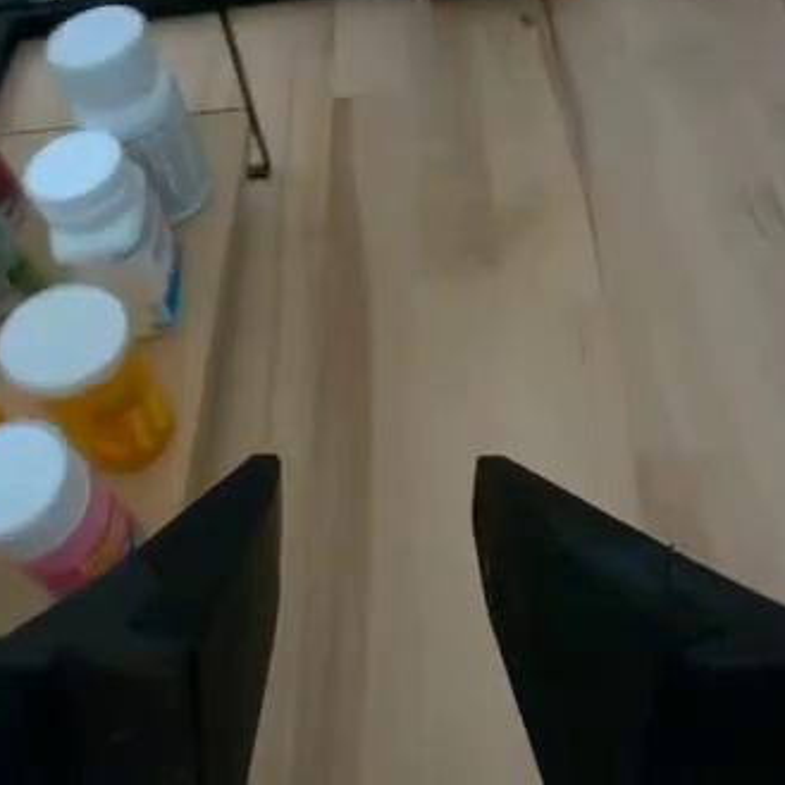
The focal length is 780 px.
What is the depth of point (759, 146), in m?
0.407
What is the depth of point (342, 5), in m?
0.549
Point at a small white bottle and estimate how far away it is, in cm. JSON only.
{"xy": [115, 82], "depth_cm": 31.7}
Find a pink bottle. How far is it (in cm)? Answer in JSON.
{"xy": [32, 509], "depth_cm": 21.7}
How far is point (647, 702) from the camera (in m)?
0.063
